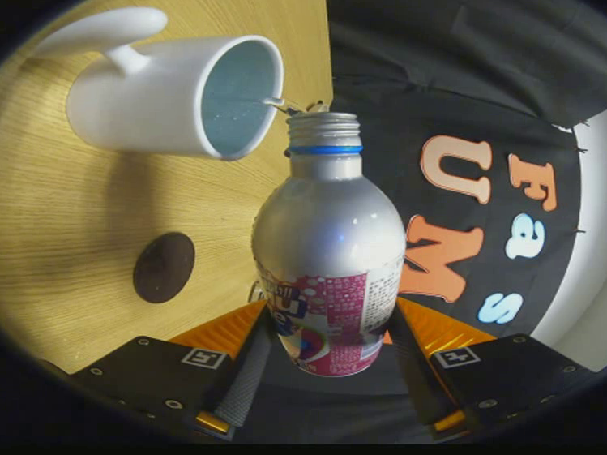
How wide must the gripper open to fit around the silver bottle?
~6.1 cm

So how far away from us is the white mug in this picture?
~6.8 cm

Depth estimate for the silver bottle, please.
~8.8 cm

